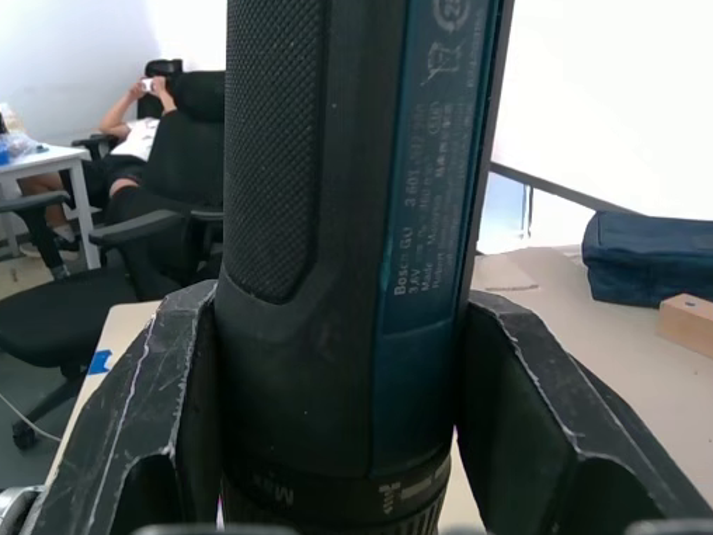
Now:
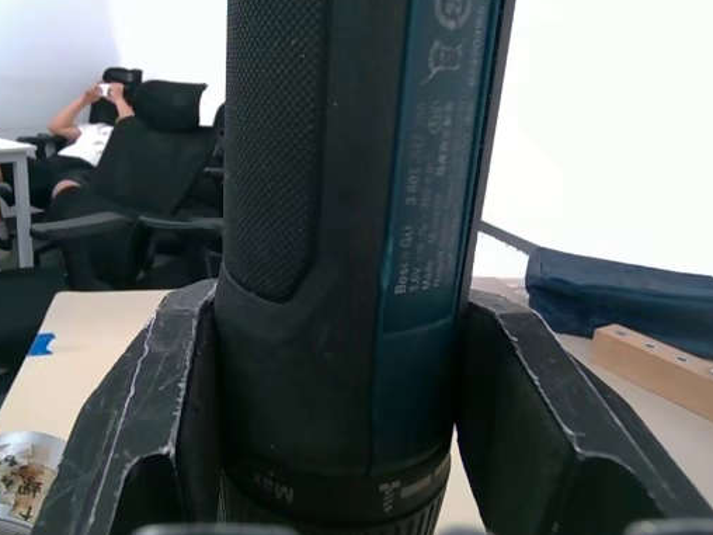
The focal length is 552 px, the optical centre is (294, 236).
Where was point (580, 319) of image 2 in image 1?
[645, 289]
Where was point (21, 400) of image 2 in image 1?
hidden
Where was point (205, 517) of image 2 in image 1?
on the gripper
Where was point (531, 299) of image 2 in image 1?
[589, 271]
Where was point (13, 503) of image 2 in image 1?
out of view
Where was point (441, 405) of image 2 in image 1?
on the gripper
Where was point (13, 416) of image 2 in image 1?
hidden
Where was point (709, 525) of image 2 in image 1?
on the gripper
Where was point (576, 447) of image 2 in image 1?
on the gripper
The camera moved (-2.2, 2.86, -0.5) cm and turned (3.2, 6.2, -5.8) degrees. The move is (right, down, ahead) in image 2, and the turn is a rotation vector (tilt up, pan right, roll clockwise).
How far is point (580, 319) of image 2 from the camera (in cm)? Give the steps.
Match in image 1: (645, 289)
Lens distortion: small
With the camera's turn undone = (645, 289) rotated by (-3.2, -6.2, 5.8) degrees = (561, 347)
Disparity in y = 347 - 319 = 28 px
Pixels from centre = 347 - 236 = 111 px
Depth = (focal length * move down - pixels from centre * move ahead) / disparity = (552 * 2.86 - 111 * (-0.5)) / 28 = (1578.72 - (-55.5)) / 28 = 1634.22 / 28 = 58.4 cm
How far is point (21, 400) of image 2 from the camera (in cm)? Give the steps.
Match in image 1: hidden, so can't triangulate
Depth ~ 41.8 cm
